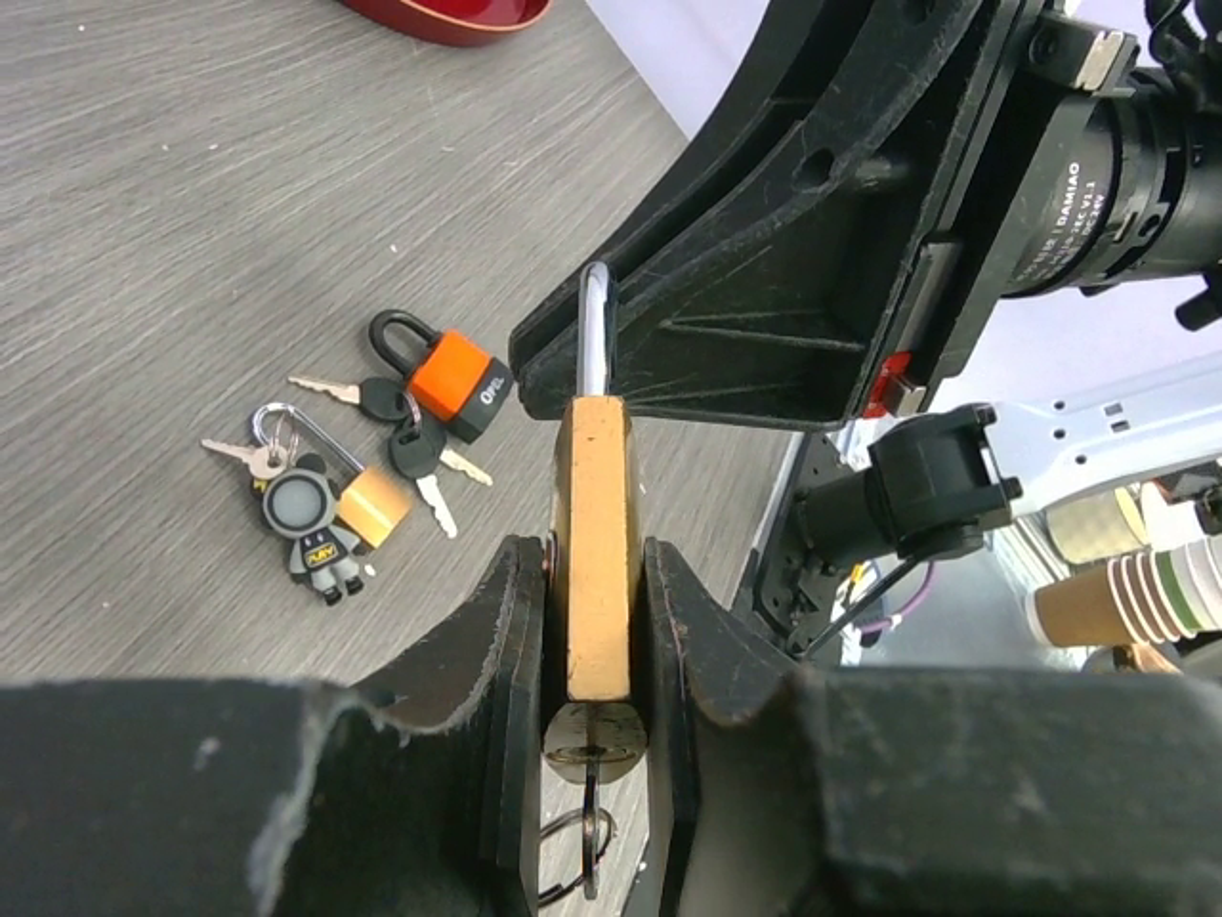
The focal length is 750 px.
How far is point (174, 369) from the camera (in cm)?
29.0
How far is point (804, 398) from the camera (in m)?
0.190
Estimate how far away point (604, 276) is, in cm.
15.6
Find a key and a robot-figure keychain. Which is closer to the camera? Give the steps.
Key: at (592, 746), depth ≈ 11.1 cm
Robot-figure keychain: at (319, 539), depth ≈ 28.7 cm
Compare the depths: 11.1 < 28.7
Closer to the camera: key
